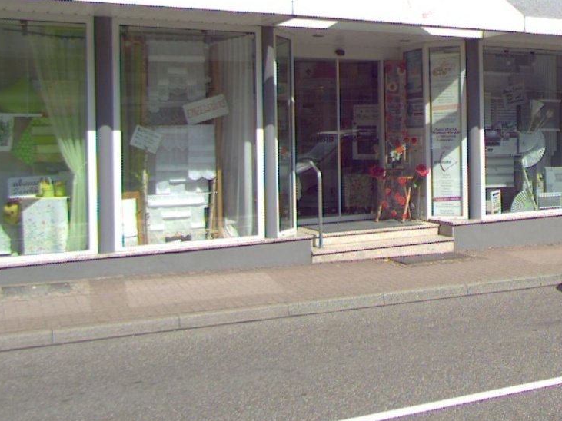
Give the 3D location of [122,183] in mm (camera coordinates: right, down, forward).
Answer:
(-1813, -329, 9401)

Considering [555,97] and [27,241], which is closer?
[27,241]

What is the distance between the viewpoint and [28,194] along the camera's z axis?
8.57m

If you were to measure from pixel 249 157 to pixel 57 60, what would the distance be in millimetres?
2321

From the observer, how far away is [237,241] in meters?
9.00

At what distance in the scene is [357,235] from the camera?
31.8ft

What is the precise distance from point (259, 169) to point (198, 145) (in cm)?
79

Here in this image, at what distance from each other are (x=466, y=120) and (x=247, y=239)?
3457 millimetres

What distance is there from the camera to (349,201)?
12.2 meters

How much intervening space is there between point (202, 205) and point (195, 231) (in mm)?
945

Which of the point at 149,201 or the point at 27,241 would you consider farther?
the point at 149,201

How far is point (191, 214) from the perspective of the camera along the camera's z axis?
9.43 metres

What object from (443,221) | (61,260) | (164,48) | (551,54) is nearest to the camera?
(61,260)

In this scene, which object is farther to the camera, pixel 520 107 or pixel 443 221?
pixel 520 107

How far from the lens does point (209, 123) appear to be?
9.36m

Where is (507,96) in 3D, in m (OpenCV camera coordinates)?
(3.41, -1.65, 11.03)

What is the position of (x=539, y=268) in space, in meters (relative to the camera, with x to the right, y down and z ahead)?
(2.94, 0.65, 8.38)

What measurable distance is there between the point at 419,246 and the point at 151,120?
361 centimetres

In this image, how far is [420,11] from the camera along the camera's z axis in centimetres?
861

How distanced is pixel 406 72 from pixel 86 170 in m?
4.77

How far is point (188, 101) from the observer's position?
9200mm

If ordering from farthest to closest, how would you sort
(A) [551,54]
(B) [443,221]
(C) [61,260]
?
(A) [551,54] > (B) [443,221] > (C) [61,260]

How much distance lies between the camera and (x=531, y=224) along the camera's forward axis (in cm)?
1056
